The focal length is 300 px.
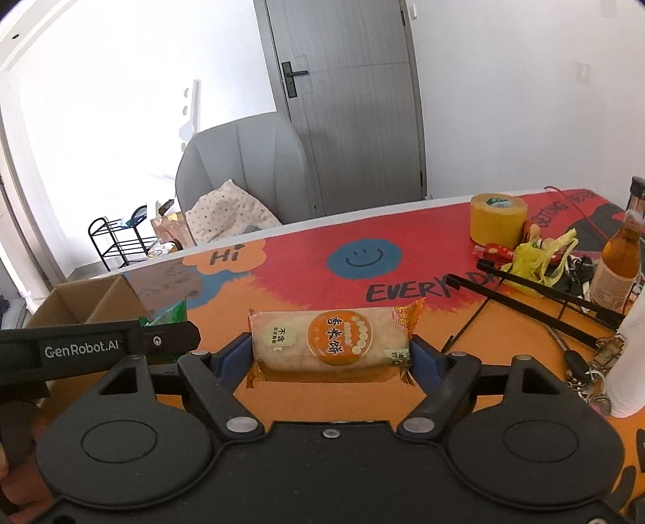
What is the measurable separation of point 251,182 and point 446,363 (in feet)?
3.30

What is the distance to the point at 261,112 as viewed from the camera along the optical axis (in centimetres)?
163.0

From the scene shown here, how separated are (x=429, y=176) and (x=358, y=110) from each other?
615 millimetres

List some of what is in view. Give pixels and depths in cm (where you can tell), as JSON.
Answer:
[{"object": "paper roll", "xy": [631, 362]}, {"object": "tape", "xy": [498, 219], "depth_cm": 32.9}, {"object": "box", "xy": [81, 301], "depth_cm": 27.4}, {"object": "amber bottle", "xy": [620, 257]}, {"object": "long rice cracker pack", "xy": [331, 339], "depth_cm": 12.5}, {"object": "table", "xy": [306, 277], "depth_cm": 37.3}]

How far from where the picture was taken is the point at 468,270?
12.95 inches

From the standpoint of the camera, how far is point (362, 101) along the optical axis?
162.5cm

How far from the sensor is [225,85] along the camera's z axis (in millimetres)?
1507

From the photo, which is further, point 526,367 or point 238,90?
point 238,90

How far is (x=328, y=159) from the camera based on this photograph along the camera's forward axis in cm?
182.9

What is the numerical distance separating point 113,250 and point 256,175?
6.252 feet

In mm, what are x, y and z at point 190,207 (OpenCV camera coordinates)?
(-479, -198, 930)

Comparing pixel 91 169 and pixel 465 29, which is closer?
pixel 465 29

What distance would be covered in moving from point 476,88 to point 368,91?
2.717ft

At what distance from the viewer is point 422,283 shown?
0.33 meters

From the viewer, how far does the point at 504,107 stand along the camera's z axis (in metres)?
0.79

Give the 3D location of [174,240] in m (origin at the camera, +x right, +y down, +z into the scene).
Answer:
(-0.983, -0.156, 1.699)

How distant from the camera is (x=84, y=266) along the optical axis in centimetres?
216.6

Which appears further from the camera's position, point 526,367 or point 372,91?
point 372,91
